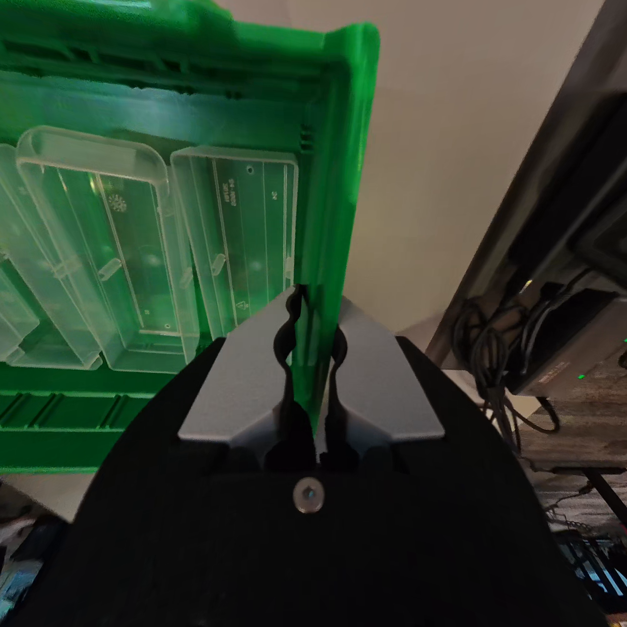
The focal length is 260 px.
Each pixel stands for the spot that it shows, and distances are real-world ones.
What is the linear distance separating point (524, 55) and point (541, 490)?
3385mm

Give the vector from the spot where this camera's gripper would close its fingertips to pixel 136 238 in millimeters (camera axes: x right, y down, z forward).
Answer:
(-116, -35, 22)

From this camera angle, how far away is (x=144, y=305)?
205mm

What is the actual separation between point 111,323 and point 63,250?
0.058m

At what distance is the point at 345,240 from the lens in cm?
8.8

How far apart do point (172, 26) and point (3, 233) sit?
19.5 centimetres

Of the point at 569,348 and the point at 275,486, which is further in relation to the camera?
the point at 569,348

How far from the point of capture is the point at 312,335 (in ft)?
0.408

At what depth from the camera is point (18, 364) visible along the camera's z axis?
0.638 feet

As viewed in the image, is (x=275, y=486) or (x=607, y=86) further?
(x=607, y=86)

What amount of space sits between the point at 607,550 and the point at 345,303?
5997mm

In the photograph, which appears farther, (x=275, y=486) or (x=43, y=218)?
(x=43, y=218)

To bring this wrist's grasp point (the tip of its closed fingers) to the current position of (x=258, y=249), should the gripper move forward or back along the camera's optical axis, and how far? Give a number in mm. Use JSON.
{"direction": "forward", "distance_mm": 28}

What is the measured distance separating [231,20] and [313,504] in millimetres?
114

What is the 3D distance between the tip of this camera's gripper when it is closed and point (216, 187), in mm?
83

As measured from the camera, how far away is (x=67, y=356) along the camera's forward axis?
206 mm

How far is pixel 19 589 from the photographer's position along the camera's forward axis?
2.342 metres

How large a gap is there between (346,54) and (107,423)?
0.231m

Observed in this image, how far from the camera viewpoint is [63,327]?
199 mm

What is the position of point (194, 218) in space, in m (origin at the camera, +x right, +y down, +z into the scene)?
(-0.074, -0.059, 0.163)

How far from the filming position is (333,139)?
0.279 ft

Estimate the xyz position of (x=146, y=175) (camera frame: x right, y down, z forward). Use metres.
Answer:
(-0.090, -0.074, 0.142)

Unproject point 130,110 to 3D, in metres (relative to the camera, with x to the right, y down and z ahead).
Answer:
(-0.093, -0.103, 0.134)

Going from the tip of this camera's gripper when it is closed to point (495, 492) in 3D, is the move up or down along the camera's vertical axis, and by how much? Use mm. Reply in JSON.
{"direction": "down", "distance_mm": 51}

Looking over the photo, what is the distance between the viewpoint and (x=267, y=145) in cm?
14.5

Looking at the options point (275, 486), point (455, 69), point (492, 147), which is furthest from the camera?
point (492, 147)

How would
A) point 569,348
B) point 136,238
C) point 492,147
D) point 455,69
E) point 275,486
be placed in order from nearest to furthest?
point 275,486 → point 455,69 → point 492,147 → point 136,238 → point 569,348
